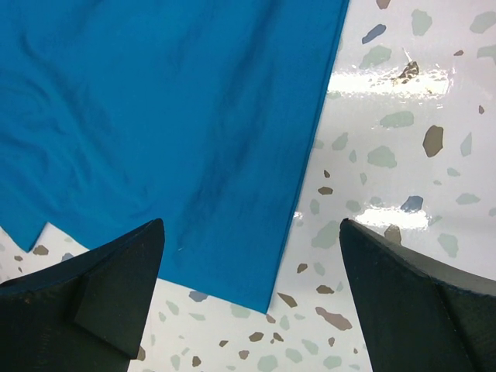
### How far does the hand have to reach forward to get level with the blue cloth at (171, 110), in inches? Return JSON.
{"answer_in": 4.6}

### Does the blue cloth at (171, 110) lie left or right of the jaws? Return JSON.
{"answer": "left"}

